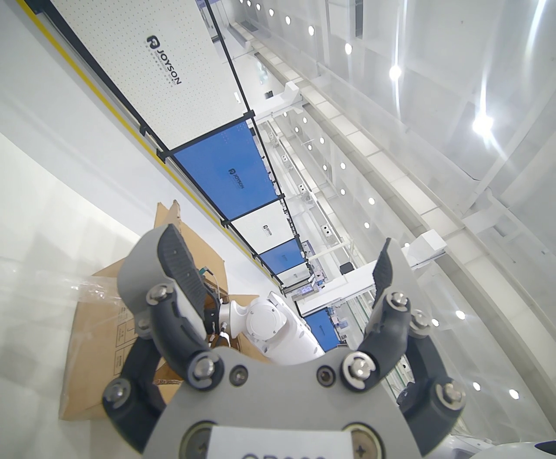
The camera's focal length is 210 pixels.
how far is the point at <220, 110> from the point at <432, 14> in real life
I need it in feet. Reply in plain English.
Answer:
About 20.7 feet.
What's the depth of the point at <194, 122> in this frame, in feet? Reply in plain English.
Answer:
Roughly 7.1 feet from the viewpoint.
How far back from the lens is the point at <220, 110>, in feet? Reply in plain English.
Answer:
It's roughly 7.0 feet from the lens.
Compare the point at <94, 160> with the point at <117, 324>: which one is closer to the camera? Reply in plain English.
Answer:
The point at <117, 324>.
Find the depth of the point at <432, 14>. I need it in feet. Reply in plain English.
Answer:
That's 14.6 feet.
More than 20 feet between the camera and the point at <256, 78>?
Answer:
yes
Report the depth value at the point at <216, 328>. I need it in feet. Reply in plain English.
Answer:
Close to 1.4 feet.
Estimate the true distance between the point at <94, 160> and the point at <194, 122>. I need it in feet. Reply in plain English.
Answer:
Best guess: 3.6 feet.
